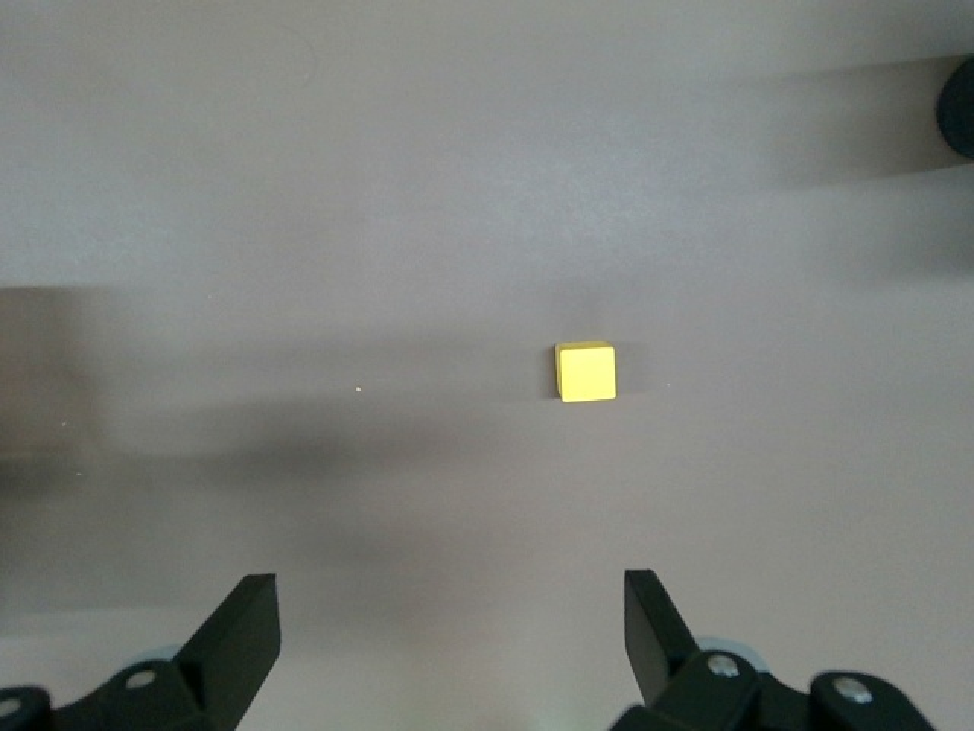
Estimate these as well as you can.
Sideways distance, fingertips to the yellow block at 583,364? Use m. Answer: 0.100 metres right.
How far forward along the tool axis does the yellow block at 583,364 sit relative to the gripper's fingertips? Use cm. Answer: Close to 38.3 centimetres.
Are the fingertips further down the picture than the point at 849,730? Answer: No.
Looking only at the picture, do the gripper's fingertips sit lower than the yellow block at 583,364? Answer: Yes.
